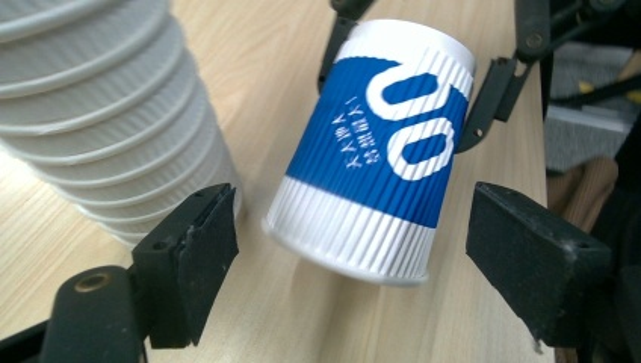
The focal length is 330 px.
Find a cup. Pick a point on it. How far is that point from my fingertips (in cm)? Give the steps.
Where the fingertips would meet: at (350, 200), depth ≈ 11.2 cm
Cup: at (354, 209), depth ≈ 11.1 cm
Ahead = object depth - fingertip depth = 11.1 - 11.2 = -0.1 cm
Right of the fingertips ≈ 0.1 cm
Down from the fingertips ≈ 0.3 cm
Straight-line distance = √(ahead² + right² + down²) = √((-0.1)² + 0.1² + 0.3²) = 0.3 cm
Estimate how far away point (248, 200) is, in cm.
21.0
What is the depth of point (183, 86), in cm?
12.8
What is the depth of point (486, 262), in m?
0.085
